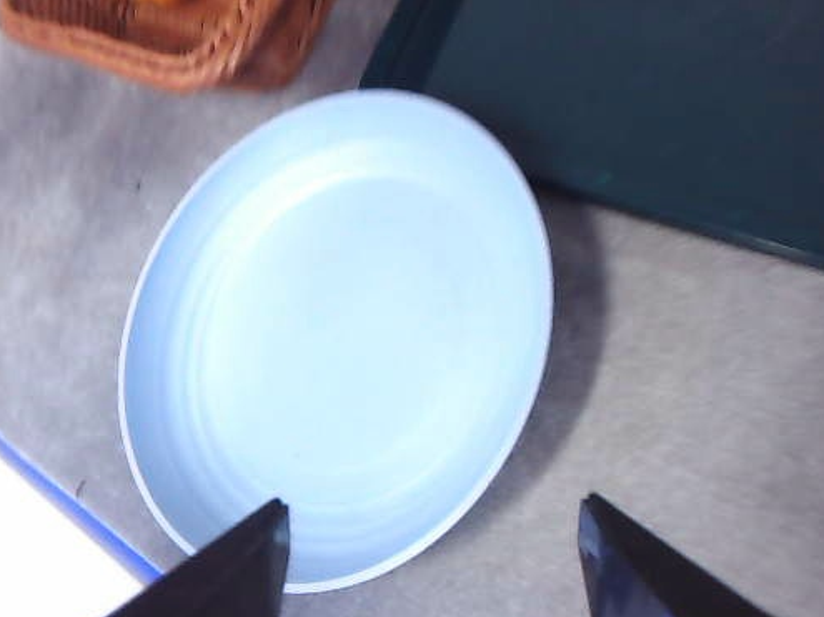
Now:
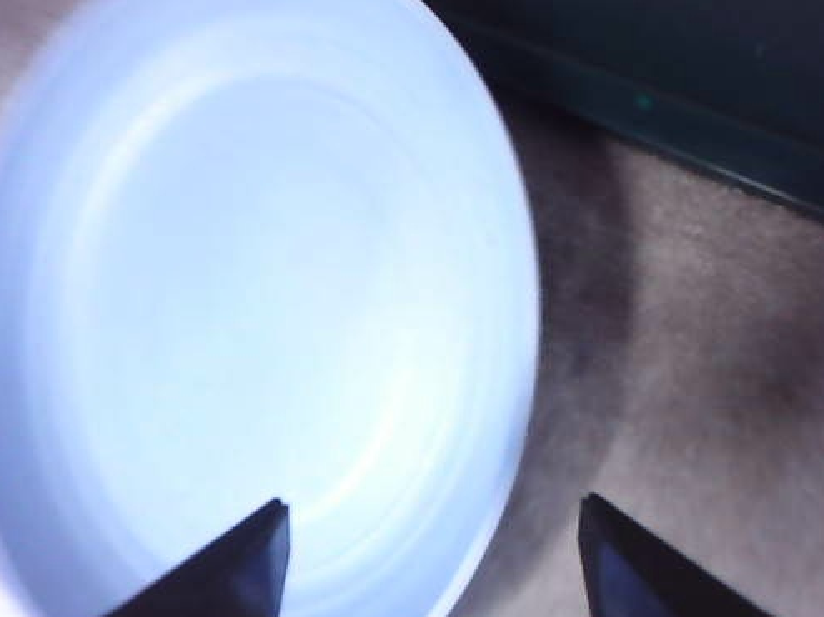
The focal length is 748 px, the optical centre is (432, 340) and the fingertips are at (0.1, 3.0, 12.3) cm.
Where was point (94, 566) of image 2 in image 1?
[218, 513]
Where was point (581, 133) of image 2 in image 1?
[570, 199]
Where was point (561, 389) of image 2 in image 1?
[562, 350]
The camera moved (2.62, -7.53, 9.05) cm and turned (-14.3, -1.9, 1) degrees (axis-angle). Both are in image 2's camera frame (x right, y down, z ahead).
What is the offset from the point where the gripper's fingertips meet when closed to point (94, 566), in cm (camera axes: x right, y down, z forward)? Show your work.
Match in image 1: (218, 513)
Lens distortion: small
Without the rotation = (218, 513) rotated by (14.3, 1.9, -1) degrees = (251, 326)
Parallax in y = 326 − 566 = -240 px
Pixels from centre = 326 − 340 = -14 px
Depth = (focal length × move down − pixels from centre × move ahead) / parallax = (748 × (-7.53) − (-14) × 9.05) / (-240) = (-5632.44 − (-126.7)) / (-240) = -5505.74 / (-240) = 22.9 cm
Right of the camera = (x − centre x) × depth / focal length = (94 − 432) × 22.9 / 748 = -10.3 cm
Down from the camera = (y − centre y) × depth / focal length = (566 − 340) × 22.9 / 748 = 6.9 cm
Offset = (right, down, depth) − fingertips = (-10.3, 6.9, 22.9) − (0.1, 3.0, 12.3) = (-10.4, 3.9, 10.6) cm
Between the fingers? no
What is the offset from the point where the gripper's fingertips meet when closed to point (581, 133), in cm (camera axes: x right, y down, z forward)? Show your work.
Match in image 1: (570, 199)
Lens distortion: small
Without the rotation = (570, 199) rotated by (14.3, 1.9, -1) degrees = (604, -13)
Parallax in y = -13 − 133 = -146 px
Pixels from centre = -13 − 340 = -353 px
Depth = (focal length × move down − pixels from centre × move ahead) / parallax = (748 × (-7.53) − (-353) × 9.05) / (-146) = (-5632.44 − (-3194.65)) / (-146) = -2437.79 / (-146) = 16.7 cm
Right of the camera = (x − centre x) × depth / focal length = (581 − 432) × 16.7 / 748 = 3.3 cm
Down from the camera = (y − centre y) × depth / focal length = (133 − 340) × 16.7 / 748 = -4.6 cm
Offset = (right, down, depth) − fingertips = (3.3, -4.6, 16.7) − (0.1, 3.0, 12.3) = (3.2, -7.6, 4.4) cm
Between the fingers? no
